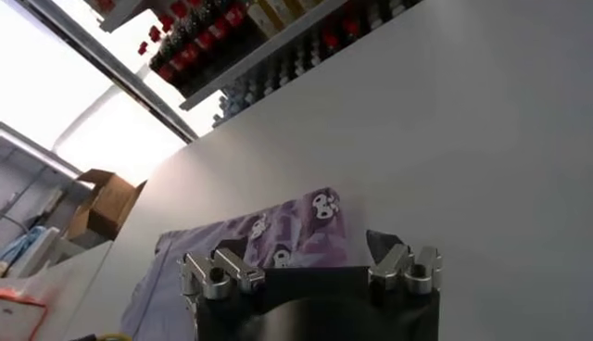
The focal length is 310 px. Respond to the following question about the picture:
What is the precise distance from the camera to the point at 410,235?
0.750ft

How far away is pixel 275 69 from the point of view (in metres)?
1.23

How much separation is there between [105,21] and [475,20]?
114.5 centimetres

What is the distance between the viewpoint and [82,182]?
264.4cm

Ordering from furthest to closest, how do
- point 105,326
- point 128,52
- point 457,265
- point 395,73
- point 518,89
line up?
point 128,52 > point 105,326 > point 395,73 > point 518,89 > point 457,265

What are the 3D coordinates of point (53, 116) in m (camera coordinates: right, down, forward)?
(-1.796, -0.420, 2.215)

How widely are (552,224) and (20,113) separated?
3.02m

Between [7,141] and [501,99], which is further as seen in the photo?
[7,141]

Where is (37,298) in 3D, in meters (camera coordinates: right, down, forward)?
(-0.565, 0.268, 0.657)

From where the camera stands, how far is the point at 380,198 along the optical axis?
266 mm

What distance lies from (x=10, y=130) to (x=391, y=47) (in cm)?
301.7

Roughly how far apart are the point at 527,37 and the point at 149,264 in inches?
20.38

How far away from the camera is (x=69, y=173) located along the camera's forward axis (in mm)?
2587

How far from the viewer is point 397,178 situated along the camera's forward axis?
10.50 inches

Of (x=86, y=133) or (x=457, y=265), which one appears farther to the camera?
(x=86, y=133)

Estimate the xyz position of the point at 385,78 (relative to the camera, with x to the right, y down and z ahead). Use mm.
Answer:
(101, -113, 361)

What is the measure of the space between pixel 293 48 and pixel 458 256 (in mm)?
1184

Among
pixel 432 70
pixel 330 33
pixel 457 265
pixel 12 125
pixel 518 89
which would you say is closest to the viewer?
pixel 457 265

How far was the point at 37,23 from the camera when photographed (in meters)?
1.74

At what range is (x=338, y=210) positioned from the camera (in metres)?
0.26

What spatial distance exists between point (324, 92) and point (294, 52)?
888 mm

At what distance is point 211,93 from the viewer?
1.17 m
